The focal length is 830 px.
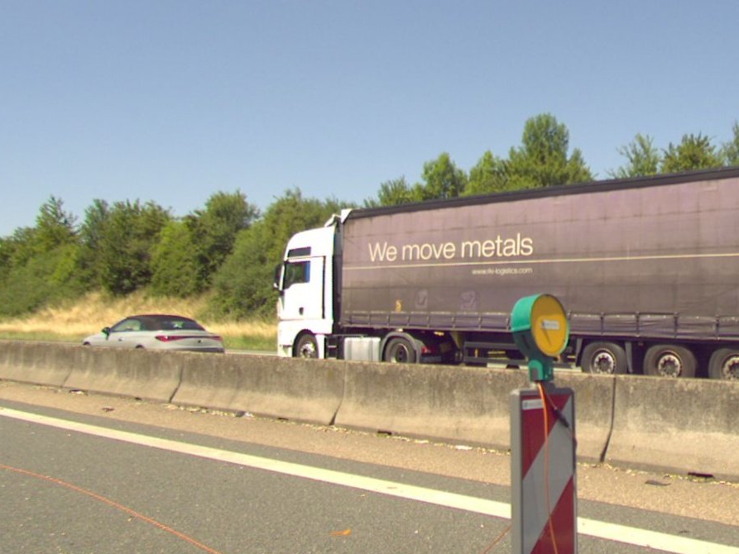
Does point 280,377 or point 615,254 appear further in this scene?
point 615,254

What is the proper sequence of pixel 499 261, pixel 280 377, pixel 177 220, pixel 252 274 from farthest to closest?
pixel 177 220 > pixel 252 274 > pixel 499 261 > pixel 280 377

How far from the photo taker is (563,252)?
619 inches

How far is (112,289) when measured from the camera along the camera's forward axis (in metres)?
71.6

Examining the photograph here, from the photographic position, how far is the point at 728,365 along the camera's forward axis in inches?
516

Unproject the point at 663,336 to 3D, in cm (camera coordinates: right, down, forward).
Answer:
(518, 102, 1397)

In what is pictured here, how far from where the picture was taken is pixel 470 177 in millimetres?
52399

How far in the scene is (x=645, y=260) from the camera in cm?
1436

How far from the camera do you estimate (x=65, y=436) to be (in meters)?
10.5

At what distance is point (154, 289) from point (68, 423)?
5590cm

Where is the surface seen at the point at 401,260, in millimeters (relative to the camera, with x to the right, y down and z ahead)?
(798, -385, 19485)

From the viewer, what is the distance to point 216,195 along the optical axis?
62.8 meters

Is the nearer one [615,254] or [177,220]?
[615,254]

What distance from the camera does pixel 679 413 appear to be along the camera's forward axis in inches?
267

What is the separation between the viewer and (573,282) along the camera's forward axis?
15575 millimetres

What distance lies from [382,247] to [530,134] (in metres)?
34.3

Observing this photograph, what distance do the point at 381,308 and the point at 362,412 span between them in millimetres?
9931

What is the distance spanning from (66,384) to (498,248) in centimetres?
858

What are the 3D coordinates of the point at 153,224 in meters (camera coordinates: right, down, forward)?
(-16.58, -4.03, 69.77)

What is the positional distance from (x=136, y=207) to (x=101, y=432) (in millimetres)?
63581

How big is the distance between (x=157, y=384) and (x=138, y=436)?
3.66 meters

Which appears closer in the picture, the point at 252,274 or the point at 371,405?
the point at 371,405

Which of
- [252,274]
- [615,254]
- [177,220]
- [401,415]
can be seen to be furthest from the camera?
[177,220]
